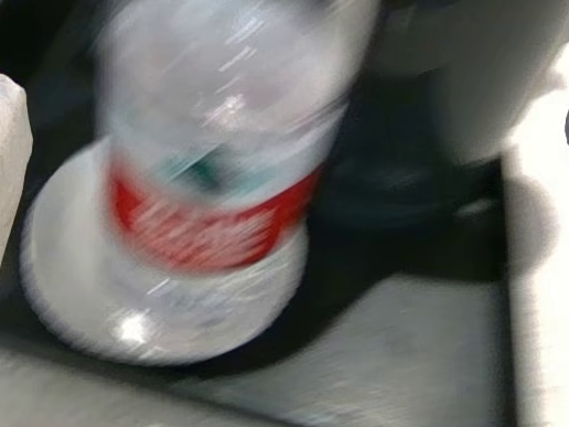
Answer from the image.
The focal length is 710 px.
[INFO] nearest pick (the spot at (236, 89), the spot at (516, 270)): spot at (236, 89)
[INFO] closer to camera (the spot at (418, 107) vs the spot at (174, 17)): spot at (174, 17)
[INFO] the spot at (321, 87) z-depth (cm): 17.3
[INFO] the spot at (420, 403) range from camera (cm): 27.3
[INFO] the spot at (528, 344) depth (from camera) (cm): 30.1
